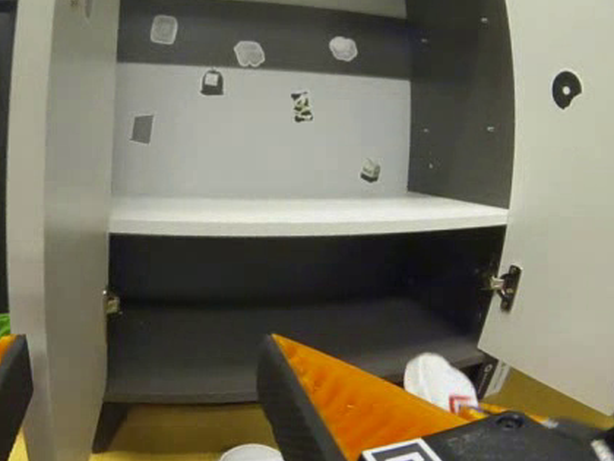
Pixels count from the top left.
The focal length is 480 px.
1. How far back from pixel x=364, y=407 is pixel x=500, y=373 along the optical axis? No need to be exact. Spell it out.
Nineteen inches
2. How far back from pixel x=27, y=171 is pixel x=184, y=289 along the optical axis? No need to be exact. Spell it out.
Twenty-one inches
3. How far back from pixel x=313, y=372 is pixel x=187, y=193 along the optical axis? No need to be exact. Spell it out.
Twenty-one inches
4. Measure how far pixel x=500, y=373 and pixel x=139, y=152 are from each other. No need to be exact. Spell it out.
Twenty-five inches
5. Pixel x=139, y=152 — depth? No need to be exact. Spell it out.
Twenty-five inches
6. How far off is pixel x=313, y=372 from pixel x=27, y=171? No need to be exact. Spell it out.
Five inches
